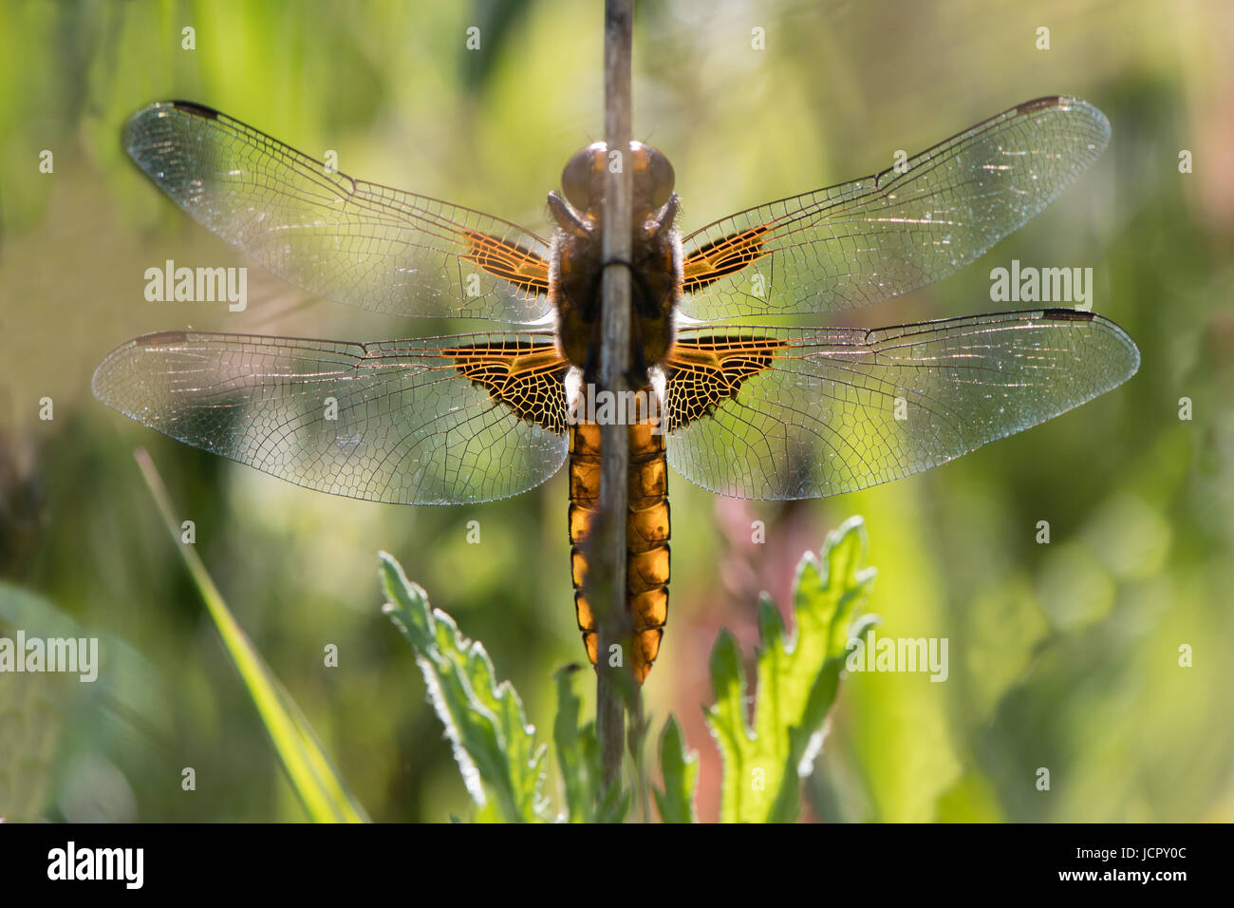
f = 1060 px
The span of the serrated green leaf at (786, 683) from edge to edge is 8 mm.
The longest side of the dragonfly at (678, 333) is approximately 80 mm.
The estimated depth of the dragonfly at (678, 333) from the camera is 82 mm.
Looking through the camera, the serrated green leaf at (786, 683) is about 65 mm away.
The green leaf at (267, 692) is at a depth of 72 mm.
